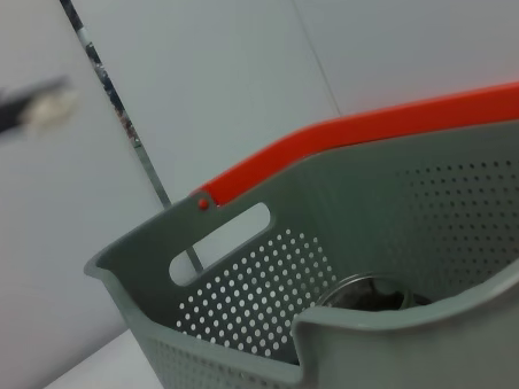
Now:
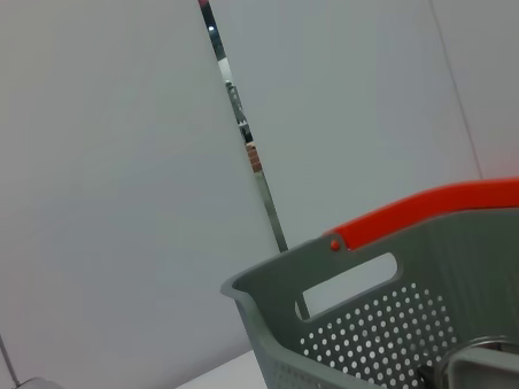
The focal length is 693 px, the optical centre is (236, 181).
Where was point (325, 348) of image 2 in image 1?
[207, 308]
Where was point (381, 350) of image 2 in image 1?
[264, 300]
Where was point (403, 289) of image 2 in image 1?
[278, 237]
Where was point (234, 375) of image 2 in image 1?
[133, 344]
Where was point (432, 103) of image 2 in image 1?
[285, 45]
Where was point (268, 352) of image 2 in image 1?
[137, 330]
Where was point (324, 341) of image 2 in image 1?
[205, 302]
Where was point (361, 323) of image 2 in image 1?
[240, 277]
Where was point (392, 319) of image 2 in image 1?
[271, 268]
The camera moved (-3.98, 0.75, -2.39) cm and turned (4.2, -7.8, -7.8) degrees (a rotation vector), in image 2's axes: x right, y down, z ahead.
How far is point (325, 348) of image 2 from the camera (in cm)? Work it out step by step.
Same point in image 1: (207, 308)
Lens distortion: small
Corrected for the turn = (207, 308) rotated by (-4.2, 7.8, 7.8) degrees = (281, 363)
Disparity in x = 281 - 325 = -44 px
Pixels from centre = 281 - 236 = 45 px
Depth = (focal length * move right - pixels from centre * move ahead) / disparity = (693 * (-3.98) - 45 * (-2.39)) / (-44) = (-2758.14 - (-107.55)) / (-44) = -2650.59 / (-44) = 60.2 cm
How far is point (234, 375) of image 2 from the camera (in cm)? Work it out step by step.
Same point in image 1: (133, 344)
Lens distortion: small
Corrected for the turn = (133, 344) rotated by (-4.2, 7.8, 7.8) degrees = (202, 387)
Disparity in x = 202 - 234 = -32 px
Pixels from centre = 202 - 236 = -34 px
Depth = (focal length * move right - pixels from centre * move ahead) / disparity = (693 * (-3.98) - (-34) * (-2.39)) / (-32) = (-2758.14 - 81.26) / (-32) = -2839.4 / (-32) = 88.7 cm
